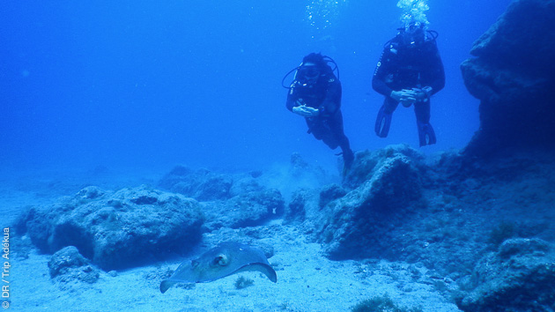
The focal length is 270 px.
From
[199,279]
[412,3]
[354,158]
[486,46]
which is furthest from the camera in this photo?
[412,3]

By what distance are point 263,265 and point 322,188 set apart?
490 centimetres

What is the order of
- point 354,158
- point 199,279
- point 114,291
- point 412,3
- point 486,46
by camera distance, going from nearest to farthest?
point 199,279 → point 114,291 → point 486,46 → point 354,158 → point 412,3

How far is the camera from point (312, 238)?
6.93 meters

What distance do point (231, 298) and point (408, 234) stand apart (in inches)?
143

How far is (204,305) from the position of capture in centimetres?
425

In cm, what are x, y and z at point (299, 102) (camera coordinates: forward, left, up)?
(862, -69, 170)

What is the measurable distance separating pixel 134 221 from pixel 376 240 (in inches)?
212

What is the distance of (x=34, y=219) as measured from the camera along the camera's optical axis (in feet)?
27.5

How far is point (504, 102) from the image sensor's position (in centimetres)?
584

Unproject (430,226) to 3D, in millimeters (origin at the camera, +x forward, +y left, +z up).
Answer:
(5418, -3062, -1403)

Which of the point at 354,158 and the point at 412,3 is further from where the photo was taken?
the point at 412,3

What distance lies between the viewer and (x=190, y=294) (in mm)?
4617

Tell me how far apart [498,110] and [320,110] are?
4.18 meters

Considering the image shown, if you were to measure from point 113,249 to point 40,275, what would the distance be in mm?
1701

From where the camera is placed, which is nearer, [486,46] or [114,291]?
[114,291]

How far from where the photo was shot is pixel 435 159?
7.48m

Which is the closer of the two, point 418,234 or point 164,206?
point 418,234

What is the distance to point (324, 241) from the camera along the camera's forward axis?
6367 mm

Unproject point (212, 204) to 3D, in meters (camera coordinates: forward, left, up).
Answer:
(11.74, 2.81, -2.12)

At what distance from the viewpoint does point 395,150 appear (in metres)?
7.52

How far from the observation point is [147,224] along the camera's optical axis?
632 cm

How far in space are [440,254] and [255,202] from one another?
237 inches
